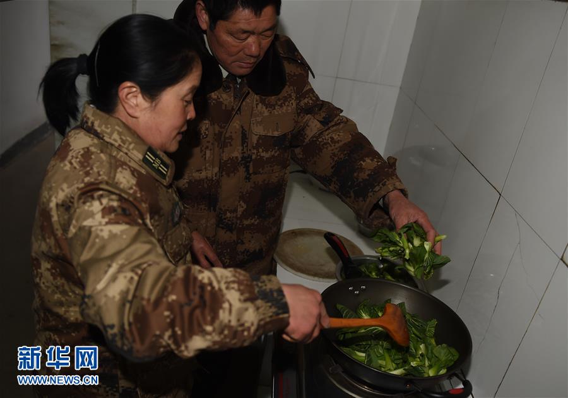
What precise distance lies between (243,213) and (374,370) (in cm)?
76

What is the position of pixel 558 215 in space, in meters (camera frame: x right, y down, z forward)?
(0.61, 0.04, 1.00)

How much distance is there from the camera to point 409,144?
2.10 m

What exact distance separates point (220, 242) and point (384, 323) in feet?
2.35

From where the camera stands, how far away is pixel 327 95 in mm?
2451

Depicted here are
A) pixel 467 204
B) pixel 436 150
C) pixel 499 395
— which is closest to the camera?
pixel 499 395

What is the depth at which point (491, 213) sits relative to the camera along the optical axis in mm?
1279

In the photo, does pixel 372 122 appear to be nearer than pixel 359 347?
No

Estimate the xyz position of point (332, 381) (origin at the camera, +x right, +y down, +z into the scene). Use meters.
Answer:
(0.12, 0.46, 1.14)

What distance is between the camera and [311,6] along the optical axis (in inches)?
87.7

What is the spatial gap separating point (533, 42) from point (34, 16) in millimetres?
3563

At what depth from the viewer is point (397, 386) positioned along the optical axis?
1.05 meters

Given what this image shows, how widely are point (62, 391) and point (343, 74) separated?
75.1 inches

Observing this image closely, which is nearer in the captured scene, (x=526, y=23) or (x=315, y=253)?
(x=526, y=23)

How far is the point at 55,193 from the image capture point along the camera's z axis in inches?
33.3

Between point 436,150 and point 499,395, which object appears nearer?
point 499,395

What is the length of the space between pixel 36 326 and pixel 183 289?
25.0 inches

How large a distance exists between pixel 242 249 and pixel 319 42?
1230 mm

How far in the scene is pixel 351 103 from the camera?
8.08 ft

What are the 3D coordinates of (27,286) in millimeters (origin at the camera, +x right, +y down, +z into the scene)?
(-1483, 505, 2621)

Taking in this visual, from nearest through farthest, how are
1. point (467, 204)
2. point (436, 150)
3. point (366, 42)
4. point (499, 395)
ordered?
point (499, 395)
point (467, 204)
point (436, 150)
point (366, 42)

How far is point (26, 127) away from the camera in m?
3.73

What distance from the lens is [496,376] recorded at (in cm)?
118
